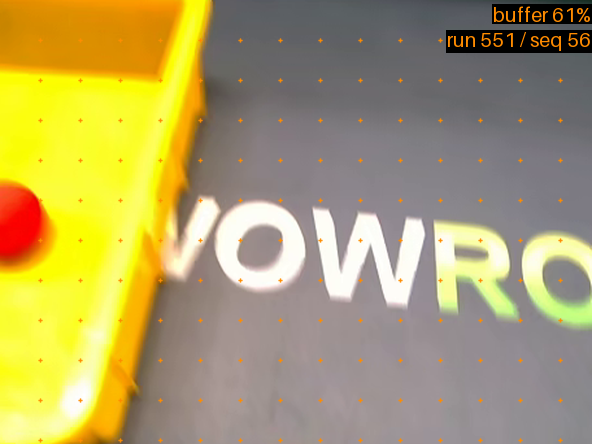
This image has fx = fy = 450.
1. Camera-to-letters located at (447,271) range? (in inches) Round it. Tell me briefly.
Estimated at 8 inches.
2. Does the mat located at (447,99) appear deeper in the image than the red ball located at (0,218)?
Yep.
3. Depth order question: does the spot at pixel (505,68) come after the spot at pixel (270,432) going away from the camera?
Yep.
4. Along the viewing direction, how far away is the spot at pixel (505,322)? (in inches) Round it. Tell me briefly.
About 8 inches.
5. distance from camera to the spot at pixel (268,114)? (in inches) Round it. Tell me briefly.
10 inches from the camera.
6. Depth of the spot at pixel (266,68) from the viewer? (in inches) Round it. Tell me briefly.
It's roughly 11 inches from the lens.
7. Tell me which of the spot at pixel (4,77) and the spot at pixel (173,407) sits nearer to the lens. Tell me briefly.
The spot at pixel (173,407) is nearer.
